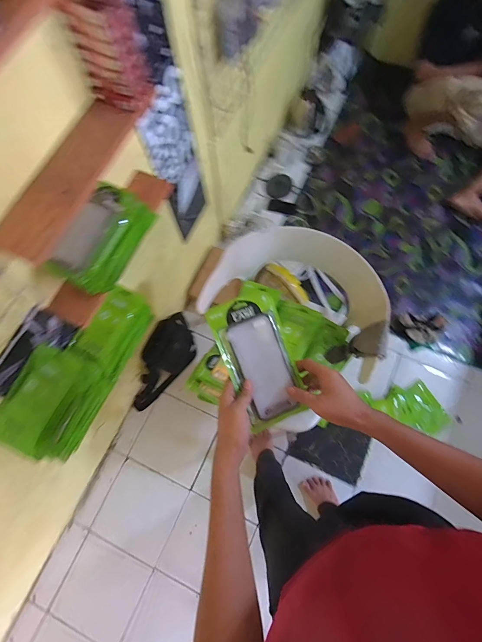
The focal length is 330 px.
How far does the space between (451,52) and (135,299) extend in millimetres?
1784

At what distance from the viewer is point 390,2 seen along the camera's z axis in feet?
4.925

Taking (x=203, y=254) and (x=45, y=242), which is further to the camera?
(x=203, y=254)

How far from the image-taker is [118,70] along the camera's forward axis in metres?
0.535

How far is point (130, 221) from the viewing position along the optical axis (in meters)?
0.673

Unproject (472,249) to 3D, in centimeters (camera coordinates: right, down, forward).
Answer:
(115.6, -35.8, 164.1)

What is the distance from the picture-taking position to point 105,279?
67.0 centimetres

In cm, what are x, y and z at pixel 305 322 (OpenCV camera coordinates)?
(18.6, 0.6, 95.1)

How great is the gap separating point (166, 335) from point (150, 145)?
76.1cm

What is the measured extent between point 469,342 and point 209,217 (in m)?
1.268

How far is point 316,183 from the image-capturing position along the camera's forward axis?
5.662 feet

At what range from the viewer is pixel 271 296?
981 millimetres

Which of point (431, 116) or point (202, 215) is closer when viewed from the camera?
point (202, 215)

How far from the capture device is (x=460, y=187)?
1.733m

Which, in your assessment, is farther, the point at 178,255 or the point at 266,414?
the point at 178,255

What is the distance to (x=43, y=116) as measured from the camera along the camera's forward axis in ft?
1.725

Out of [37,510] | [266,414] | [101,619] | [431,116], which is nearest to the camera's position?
[266,414]

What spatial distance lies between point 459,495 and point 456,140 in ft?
6.493

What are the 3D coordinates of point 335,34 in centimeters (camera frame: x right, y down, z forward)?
(48.0, -145.2, 166.5)

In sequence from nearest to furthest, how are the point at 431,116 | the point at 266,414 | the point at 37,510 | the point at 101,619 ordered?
the point at 266,414
the point at 37,510
the point at 101,619
the point at 431,116

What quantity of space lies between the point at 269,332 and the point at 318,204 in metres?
1.337

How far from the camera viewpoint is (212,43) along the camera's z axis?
2.826 feet

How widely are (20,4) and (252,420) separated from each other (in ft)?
2.015
